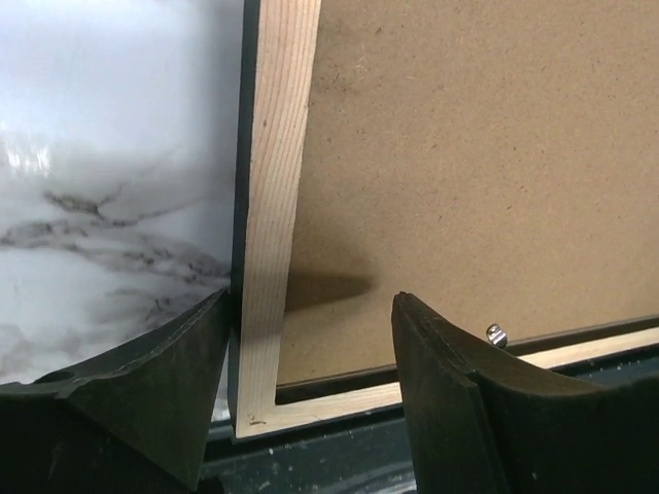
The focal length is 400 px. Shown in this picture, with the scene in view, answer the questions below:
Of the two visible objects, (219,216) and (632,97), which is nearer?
(219,216)

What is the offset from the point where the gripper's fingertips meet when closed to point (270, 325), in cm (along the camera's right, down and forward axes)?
(-1.7, 0.9, 0.2)

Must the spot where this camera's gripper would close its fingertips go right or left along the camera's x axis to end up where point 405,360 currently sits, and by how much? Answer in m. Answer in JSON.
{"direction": "right", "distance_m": 0.030}

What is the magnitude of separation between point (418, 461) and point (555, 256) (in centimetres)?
14.5

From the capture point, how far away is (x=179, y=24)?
10.7 centimetres

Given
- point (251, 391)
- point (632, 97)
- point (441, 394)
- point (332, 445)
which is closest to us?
point (441, 394)

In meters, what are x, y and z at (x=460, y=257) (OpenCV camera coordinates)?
(0.058, 0.003, 0.183)

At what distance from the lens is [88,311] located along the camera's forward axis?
0.439 ft

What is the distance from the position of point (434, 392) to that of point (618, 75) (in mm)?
167

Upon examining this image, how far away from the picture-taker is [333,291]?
166 millimetres

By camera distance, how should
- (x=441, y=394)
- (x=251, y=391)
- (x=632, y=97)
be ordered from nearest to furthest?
(x=441, y=394), (x=251, y=391), (x=632, y=97)

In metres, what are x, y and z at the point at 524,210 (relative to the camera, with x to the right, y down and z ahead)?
(0.089, -0.019, 0.187)

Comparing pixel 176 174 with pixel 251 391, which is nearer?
pixel 176 174

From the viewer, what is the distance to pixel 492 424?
0.06 metres

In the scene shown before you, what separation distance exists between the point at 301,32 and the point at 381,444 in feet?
0.72

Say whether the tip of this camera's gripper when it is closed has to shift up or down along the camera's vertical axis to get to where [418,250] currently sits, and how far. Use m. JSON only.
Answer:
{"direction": "up", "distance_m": 0.019}

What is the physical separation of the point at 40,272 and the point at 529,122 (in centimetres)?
18.7

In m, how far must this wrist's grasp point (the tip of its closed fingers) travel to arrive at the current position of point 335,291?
0.02

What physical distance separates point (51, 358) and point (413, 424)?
122 millimetres

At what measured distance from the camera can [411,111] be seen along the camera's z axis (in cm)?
14.4

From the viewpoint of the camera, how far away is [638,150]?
0.20m

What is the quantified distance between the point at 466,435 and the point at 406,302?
0.06 metres

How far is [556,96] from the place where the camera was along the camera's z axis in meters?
0.17

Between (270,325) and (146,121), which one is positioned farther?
(270,325)

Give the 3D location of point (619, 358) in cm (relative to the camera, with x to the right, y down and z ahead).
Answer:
(19.6, 7.3, 27.2)

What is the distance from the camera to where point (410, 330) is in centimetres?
11.6

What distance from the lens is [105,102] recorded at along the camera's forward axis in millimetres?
109
